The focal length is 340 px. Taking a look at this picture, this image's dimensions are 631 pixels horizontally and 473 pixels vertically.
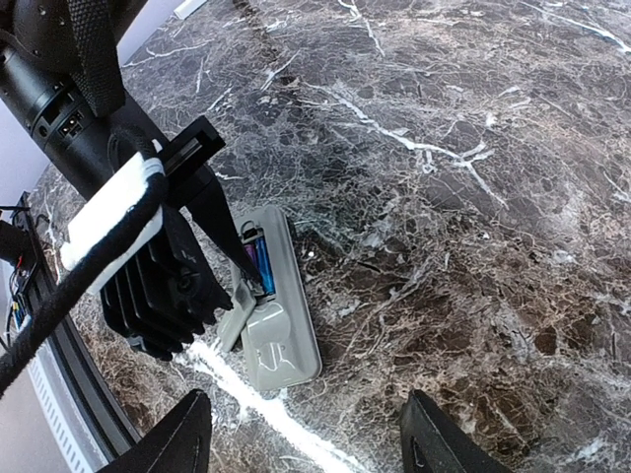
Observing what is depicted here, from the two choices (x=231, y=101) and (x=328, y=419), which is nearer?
(x=328, y=419)

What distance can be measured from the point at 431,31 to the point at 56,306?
0.38 m

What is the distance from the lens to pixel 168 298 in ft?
0.28

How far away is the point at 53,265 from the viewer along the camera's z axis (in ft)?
1.28

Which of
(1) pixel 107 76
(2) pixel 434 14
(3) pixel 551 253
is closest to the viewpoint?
(1) pixel 107 76

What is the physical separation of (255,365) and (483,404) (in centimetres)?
14.3

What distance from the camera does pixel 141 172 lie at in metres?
0.11

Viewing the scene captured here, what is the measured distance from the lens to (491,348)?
17.3 cm

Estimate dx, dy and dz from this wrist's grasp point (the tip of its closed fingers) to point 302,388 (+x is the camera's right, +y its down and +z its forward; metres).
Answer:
(-0.003, 0.048, 0.114)

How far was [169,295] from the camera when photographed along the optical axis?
0.09 m

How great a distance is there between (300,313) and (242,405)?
0.269ft

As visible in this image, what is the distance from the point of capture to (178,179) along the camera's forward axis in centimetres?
15.3

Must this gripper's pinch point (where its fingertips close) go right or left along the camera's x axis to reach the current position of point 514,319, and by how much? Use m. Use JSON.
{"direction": "right", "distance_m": 0.125}

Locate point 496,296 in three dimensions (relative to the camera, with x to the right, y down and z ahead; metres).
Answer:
(0.117, 0.036, 0.184)

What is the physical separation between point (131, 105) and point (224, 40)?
0.37m

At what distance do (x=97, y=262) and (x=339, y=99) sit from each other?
27.3 centimetres

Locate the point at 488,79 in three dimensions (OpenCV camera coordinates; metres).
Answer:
(0.159, -0.138, 0.244)

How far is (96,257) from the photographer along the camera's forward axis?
74 millimetres

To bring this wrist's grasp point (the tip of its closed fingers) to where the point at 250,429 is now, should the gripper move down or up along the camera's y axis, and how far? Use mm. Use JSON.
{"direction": "down", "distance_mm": 81}

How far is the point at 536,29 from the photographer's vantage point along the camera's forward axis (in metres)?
0.24

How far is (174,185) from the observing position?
0.15 m

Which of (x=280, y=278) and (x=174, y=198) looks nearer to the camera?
(x=174, y=198)

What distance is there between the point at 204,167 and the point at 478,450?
152 millimetres

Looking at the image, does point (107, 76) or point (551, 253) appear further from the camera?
point (551, 253)

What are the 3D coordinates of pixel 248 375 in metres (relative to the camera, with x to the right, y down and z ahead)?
(-0.037, 0.090, 0.206)

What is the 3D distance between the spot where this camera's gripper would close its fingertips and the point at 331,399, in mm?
117

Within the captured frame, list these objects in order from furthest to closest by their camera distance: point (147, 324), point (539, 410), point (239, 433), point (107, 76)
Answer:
point (239, 433) → point (539, 410) → point (107, 76) → point (147, 324)
